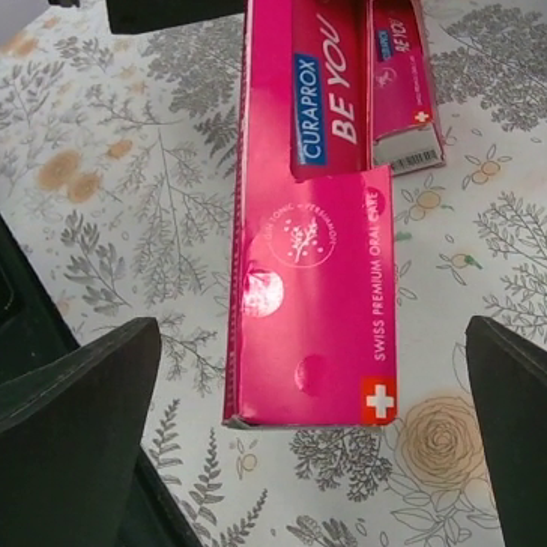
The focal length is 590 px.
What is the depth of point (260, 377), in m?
0.12
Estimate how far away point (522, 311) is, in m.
0.27
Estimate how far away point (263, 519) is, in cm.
25.8
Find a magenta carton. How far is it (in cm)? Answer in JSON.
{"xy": [310, 361], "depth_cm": 12.5}
